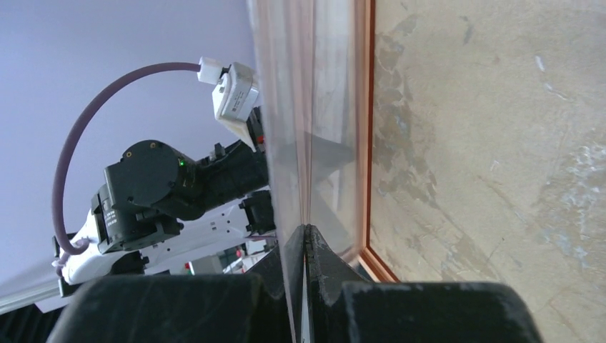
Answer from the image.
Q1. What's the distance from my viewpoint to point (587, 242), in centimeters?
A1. Roughly 17.5 cm.

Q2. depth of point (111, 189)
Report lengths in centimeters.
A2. Somewhere near 25.8 cm.

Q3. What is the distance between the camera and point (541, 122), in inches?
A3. Around 7.1 in.

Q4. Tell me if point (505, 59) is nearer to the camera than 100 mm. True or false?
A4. false

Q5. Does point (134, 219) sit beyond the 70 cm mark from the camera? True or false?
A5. false

